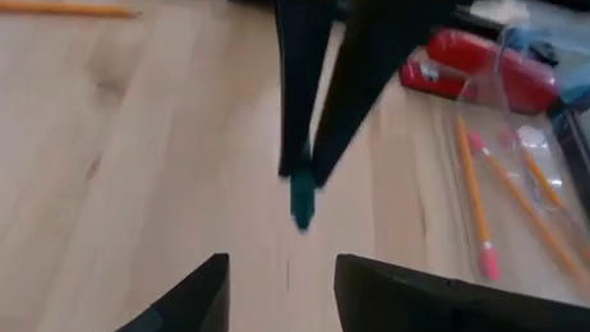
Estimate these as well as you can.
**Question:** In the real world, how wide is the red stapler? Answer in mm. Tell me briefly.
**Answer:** Something like 65 millimeters.

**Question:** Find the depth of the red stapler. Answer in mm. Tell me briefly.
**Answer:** Close to 438 millimeters.

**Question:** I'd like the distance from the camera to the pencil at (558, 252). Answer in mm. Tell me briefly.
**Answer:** 390 millimeters.

